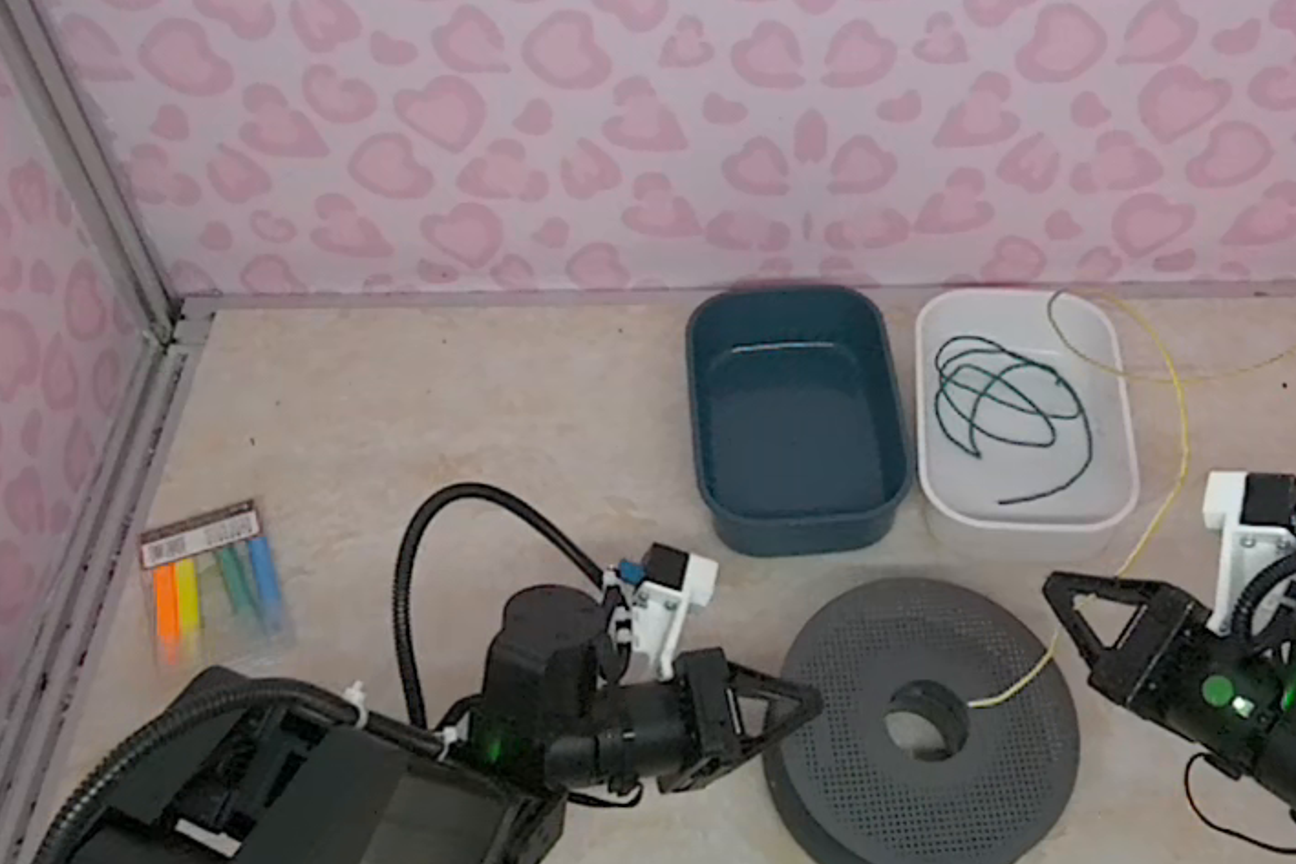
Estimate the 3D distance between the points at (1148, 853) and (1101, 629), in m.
0.170
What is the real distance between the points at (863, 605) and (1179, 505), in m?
0.328
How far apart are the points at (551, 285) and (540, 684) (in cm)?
59.0
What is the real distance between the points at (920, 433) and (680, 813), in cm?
33.7
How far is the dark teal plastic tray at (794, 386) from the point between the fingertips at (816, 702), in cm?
36.3
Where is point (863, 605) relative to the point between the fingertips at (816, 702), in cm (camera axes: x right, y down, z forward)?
3.4, -5.7, 3.8
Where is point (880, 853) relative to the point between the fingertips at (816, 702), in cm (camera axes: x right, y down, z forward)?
3.7, 8.5, -3.7
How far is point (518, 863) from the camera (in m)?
0.722
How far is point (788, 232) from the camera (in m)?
1.225
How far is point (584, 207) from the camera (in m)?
1.192
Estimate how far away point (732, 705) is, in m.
0.843
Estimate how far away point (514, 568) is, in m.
1.058
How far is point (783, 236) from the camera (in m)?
1.226
